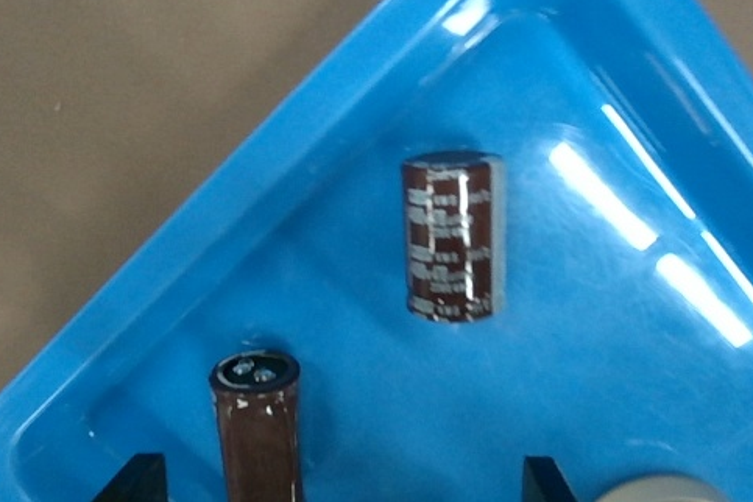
(1) If a tool must reach the dark cylindrical electrolytic capacitor at <254, 385> from the side facing the dark brown capacitor at <456, 190>, is that right or left, from the camera's view?
1: right
2: left
Solution: 1: right
(2) Consider two statements: the dark cylindrical electrolytic capacitor at <254, 385> is to the right of the dark brown capacitor at <456, 190>, and the dark cylindrical electrolytic capacitor at <254, 385> is to the left of the dark brown capacitor at <456, 190>. Which statement fails, the second claim or the first claim?
1: the second claim
2: the first claim
Solution: 2: the first claim
